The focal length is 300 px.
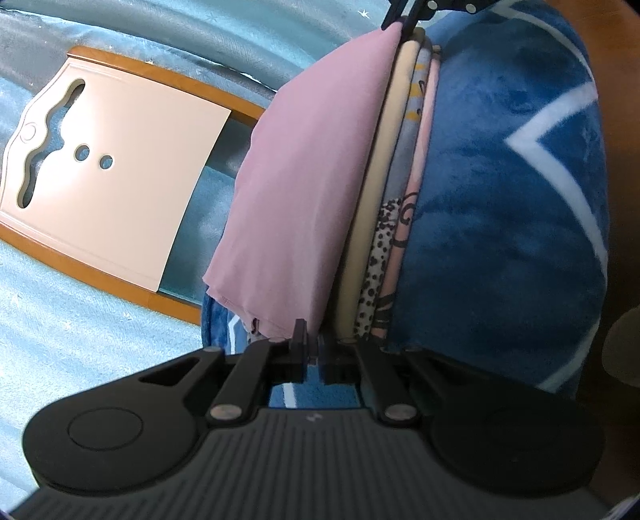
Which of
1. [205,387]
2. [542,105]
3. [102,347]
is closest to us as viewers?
[205,387]

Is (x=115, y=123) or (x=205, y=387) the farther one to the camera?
(x=115, y=123)

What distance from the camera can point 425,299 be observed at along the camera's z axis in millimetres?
136

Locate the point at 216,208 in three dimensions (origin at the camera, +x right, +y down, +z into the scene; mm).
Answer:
(-227, -116, 642)

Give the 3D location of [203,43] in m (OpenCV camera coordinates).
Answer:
(-0.296, -0.569, 0.588)

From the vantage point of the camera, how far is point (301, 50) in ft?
2.196

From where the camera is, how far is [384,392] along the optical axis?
69 mm

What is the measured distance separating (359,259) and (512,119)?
0.112 m

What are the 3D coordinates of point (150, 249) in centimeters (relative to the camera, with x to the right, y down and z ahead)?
(-33.3, -2.1, 53.2)

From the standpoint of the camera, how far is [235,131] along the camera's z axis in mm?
656

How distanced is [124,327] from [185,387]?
536 mm

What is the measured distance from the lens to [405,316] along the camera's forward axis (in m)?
0.143

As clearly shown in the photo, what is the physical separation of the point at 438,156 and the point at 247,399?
15.3cm

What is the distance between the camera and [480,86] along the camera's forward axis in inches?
5.40

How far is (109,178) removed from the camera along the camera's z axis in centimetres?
48.9

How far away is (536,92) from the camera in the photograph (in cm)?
10.2

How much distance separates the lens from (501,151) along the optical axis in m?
0.118

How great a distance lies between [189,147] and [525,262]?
0.639 meters

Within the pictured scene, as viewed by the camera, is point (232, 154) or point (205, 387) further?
point (232, 154)

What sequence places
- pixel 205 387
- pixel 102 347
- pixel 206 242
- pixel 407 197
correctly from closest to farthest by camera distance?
pixel 205 387, pixel 407 197, pixel 102 347, pixel 206 242

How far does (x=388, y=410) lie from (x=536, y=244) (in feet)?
0.288

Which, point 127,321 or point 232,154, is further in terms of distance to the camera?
point 232,154

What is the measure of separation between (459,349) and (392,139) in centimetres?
11.3
